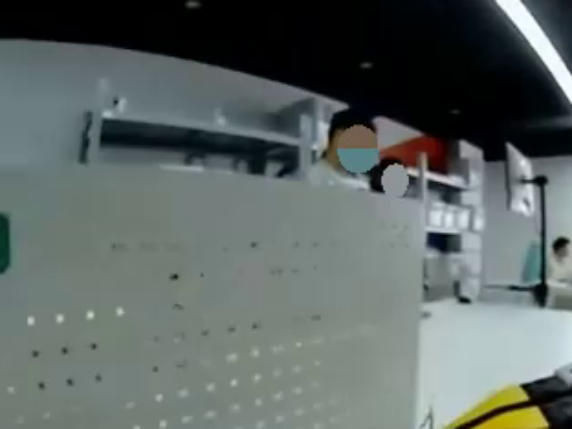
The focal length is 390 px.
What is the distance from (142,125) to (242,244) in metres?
2.180

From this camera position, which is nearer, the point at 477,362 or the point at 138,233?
the point at 138,233

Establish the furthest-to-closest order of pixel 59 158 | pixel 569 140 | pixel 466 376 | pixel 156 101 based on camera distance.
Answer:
1. pixel 569 140
2. pixel 156 101
3. pixel 59 158
4. pixel 466 376

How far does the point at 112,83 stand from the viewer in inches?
102.63

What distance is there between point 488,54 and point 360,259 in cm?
351.9

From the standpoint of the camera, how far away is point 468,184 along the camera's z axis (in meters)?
4.478

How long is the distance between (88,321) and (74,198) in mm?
95

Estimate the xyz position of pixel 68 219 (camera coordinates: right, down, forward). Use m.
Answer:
(-0.170, -0.004, 0.272)

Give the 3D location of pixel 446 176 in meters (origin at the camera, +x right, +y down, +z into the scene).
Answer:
(1.794, -0.472, 4.174)

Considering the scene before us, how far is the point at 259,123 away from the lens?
3323 mm

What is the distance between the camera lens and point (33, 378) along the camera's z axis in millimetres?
240

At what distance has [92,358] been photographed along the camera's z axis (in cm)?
27.1

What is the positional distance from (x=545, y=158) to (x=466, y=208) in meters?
1.621

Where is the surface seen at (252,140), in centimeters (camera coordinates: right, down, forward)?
(-25.6, -54.3, 282.1)

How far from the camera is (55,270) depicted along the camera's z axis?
26.2 cm

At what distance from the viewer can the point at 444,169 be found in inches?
181.46

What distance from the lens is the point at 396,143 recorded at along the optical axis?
4.182m

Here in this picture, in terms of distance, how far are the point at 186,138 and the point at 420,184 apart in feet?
7.741

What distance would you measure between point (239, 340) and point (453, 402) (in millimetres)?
523

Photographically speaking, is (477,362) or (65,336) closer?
(65,336)

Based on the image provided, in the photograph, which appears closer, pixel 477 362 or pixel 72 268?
pixel 72 268

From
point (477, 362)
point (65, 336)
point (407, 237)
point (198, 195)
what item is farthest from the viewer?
point (477, 362)

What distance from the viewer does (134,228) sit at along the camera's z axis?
30.3 centimetres
